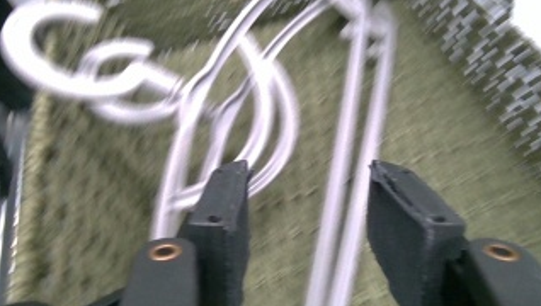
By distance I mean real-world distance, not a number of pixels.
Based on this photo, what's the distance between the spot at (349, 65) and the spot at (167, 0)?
16 centimeters
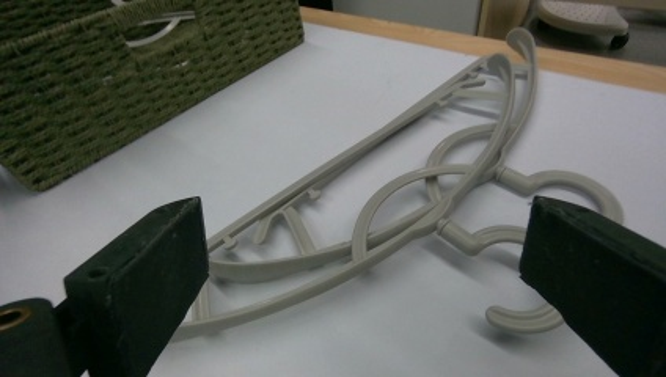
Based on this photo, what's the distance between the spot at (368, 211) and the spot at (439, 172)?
7 centimeters
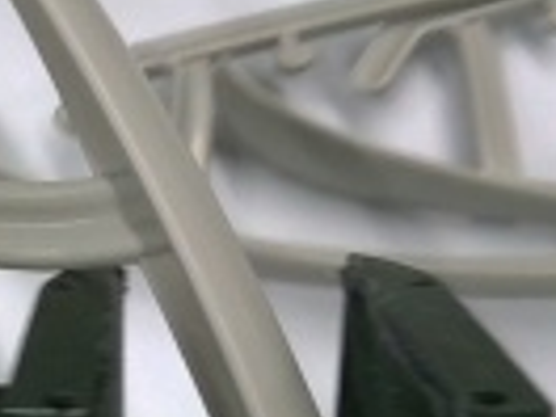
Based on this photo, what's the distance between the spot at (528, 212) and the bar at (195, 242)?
14 centimeters
